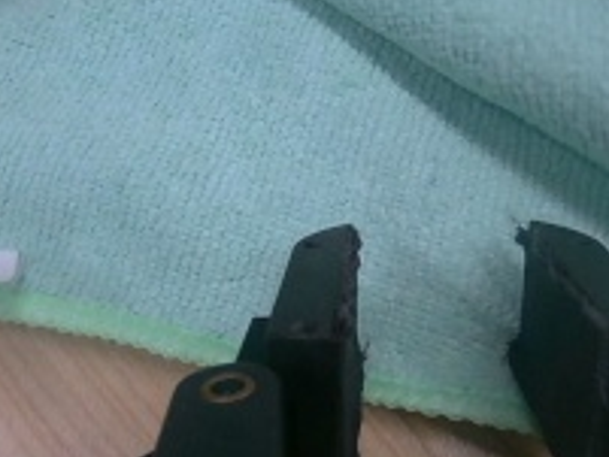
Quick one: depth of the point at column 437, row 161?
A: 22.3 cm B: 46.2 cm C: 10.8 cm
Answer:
C
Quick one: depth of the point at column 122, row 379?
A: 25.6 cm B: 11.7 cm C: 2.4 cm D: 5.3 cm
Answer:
B
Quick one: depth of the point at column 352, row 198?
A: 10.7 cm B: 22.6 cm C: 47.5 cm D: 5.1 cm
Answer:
A
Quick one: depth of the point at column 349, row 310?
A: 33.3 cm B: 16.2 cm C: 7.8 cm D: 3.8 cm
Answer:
C
